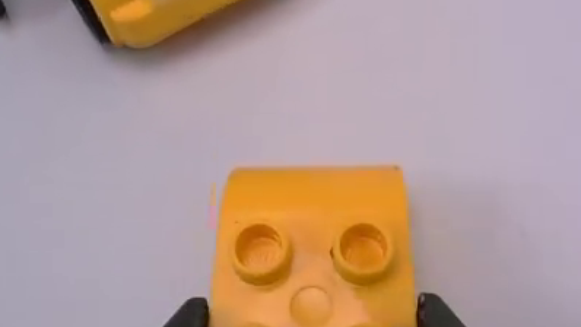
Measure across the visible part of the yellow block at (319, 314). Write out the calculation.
True size: about 3.1 cm
Endpoints: (210, 314), (415, 314)
Size in pixels = 415 - 210 = 205 px
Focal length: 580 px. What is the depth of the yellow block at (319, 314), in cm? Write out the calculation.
Depth = focal length * true size / size in pixels = 580 * 3.1 / 205 = 8.8 cm
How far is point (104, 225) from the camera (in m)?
0.128
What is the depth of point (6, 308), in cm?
11.9
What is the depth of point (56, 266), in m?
0.123
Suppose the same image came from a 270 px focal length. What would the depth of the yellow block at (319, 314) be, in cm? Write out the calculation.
Depth = focal length * true size / size in pixels = 270 * 3.1 / 205 = 4.1 cm
